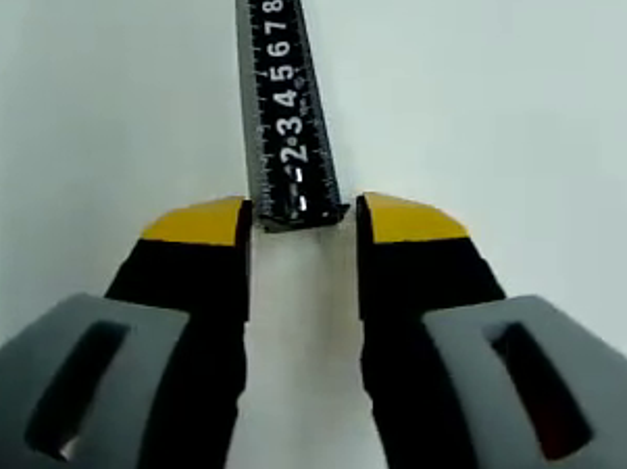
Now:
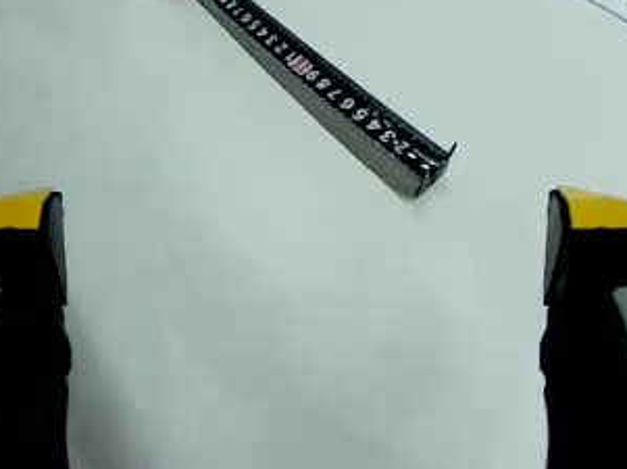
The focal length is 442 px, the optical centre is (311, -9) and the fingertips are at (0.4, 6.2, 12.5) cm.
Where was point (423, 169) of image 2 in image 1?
[298, 206]
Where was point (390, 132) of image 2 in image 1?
[297, 121]
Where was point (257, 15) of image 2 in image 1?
out of view
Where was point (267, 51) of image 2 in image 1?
out of view
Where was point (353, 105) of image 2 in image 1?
[284, 54]
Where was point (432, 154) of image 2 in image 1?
[321, 193]
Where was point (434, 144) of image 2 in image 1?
[332, 182]
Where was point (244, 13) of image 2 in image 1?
out of view
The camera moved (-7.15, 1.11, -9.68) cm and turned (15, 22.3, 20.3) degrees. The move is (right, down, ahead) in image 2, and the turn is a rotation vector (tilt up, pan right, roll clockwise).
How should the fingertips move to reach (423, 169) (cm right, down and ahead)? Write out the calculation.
Match in image 1: (298, 206)
Lens distortion: noticeable, but triangulation still works here
With the camera's turn undone = (298, 206) rotated by (-15, -22.3, -20.3) degrees = (221, 416)
Parallax in y = 416 - 169 = 247 px
Pixels from centre = 416 - (-9) = 425 px
Depth = (focal length * move down - pixels from centre * move ahead) / parallax = (442 * 1.11 - 425 * (-9.68)) / 247 = (490.62 - (-4114)) / 247 = 4604.62 / 247 = 18.6 cm
Right of the camera ≈ 5.1 cm
Down from the camera ≈ 8.1 cm
From the fingertips = (right, down, depth) - fingertips = (5.1, 8.1, 18.6) - (0.4, 6.2, 12.5) = (4.7, 1.9, 6.1) cm
Is that point where the fingertips would close? no
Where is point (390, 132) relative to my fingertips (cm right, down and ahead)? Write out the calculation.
Match in image 1: (297, 121)
Lens distortion: small
With the camera's turn undone = (297, 121) rotated by (-15, -22.3, -20.3) degrees = (185, 306)
Parallax in x = 185 - 390 = -205 px
Pixels from centre = 185 - 311 = -126 px
Depth = (focal length * move right - pixels from centre * move ahead) / parallax = (442 * (-7.15) - (-126) * (-9.68)) / (-205) = (-3160.3 - 1219.68) / (-205) = -4379.98 / (-205) = 21.4 cm
Right of the camera ≈ 4.0 cm
Down from the camera ≈ 7.1 cm
From the fingertips = (right, down, depth) - fingertips = (4.0, 7.1, 21.4) - (0.4, 6.2, 12.5) = (3.6, 0.9, 8.9) cm
Is that point where the fingertips would close? no
